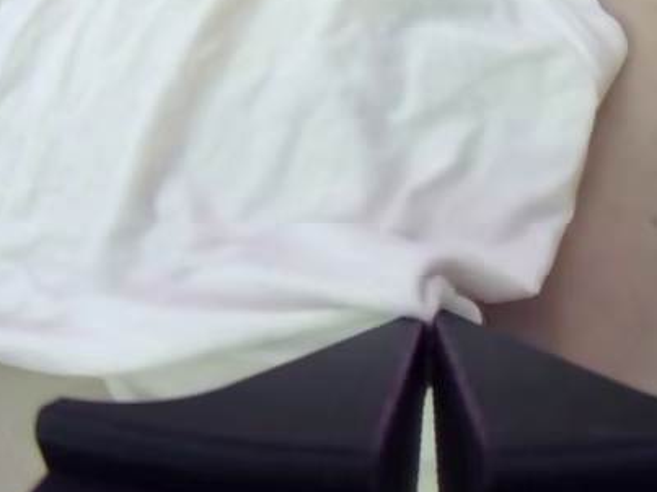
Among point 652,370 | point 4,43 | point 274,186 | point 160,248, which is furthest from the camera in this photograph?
point 4,43

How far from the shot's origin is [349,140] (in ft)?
0.634

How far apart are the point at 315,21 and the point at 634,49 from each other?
11.5 cm

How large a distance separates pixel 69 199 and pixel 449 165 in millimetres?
184

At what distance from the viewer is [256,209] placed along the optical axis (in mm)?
211

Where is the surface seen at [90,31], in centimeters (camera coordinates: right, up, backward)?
(-11.9, 9.8, -24.0)

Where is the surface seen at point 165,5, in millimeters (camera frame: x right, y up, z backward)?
(-75, 101, -222)

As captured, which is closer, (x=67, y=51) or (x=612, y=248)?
(x=612, y=248)

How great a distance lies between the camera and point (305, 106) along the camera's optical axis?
7.87 inches

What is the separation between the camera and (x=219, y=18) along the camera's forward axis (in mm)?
211

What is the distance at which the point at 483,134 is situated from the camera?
0.580 ft

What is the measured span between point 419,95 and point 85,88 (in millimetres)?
162

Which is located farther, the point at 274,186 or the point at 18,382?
the point at 18,382

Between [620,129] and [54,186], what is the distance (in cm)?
25.3

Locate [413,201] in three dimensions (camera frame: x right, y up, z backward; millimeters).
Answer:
(27, 15, -180)

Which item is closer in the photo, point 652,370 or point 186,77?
point 652,370

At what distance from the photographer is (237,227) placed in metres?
0.214

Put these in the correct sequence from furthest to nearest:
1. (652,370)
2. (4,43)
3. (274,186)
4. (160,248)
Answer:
(4,43) → (160,248) → (274,186) → (652,370)

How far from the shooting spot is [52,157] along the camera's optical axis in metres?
0.257

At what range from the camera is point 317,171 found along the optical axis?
199 millimetres

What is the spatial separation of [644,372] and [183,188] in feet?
0.617

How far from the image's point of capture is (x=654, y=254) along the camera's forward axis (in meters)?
0.161

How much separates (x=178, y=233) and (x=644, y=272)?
0.580ft
